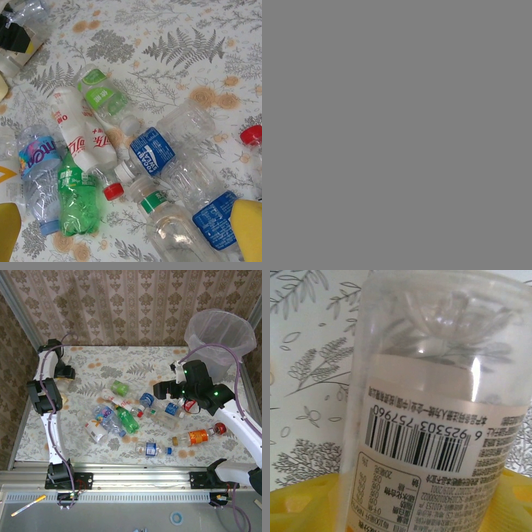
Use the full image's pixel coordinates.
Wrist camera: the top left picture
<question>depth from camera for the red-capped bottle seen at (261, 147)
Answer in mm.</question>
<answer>306 millimeters</answer>
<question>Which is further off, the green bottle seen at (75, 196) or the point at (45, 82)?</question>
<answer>the point at (45, 82)</answer>
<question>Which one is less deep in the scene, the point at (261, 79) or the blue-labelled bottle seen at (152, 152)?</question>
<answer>the blue-labelled bottle seen at (152, 152)</answer>
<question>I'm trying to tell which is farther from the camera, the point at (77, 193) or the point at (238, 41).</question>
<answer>the point at (238, 41)</answer>
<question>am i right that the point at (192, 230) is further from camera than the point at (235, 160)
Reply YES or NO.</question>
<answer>NO</answer>
